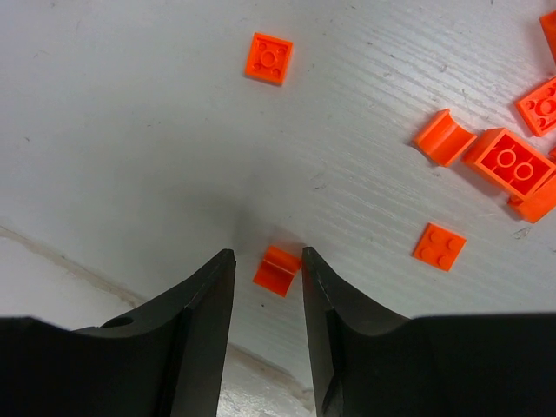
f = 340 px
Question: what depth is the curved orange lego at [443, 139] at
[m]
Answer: ~0.132 metres

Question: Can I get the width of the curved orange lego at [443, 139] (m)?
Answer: ~0.017 metres

